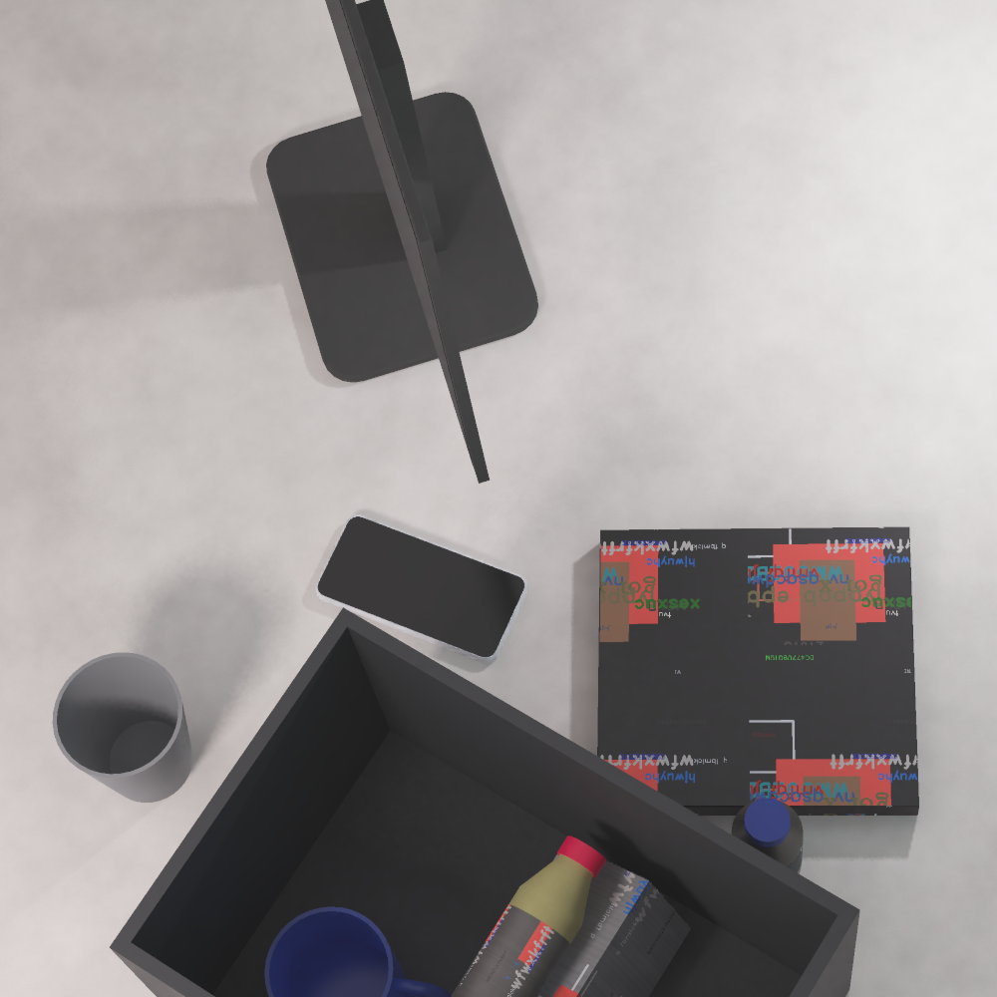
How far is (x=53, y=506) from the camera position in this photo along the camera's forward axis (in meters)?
2.03

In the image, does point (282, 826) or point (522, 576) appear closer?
point (282, 826)

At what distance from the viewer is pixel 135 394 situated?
81.17 inches

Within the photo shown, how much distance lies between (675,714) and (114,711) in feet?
1.31

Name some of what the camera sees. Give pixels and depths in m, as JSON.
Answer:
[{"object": "monitor", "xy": [364, 236], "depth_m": 2.085}, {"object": "cup", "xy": [125, 726], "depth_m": 1.950}]

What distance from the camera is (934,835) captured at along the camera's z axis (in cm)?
187.4

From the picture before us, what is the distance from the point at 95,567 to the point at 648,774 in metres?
0.45

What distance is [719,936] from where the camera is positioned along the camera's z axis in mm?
1857

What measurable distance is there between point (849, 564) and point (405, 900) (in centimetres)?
39.5

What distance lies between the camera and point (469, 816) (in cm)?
190.6

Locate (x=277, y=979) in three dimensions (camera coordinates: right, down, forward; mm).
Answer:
(-148, 322, 1816)

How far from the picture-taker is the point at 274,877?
1867mm

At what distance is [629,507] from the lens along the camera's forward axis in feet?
6.53

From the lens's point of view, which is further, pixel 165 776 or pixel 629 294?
pixel 629 294

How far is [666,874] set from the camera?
181.7cm

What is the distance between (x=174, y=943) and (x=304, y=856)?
0.581 feet

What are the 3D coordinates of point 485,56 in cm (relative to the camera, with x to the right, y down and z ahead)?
(-1.1, -35.1, 214.9)

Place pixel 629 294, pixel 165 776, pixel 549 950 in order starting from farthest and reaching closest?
pixel 629 294 → pixel 165 776 → pixel 549 950
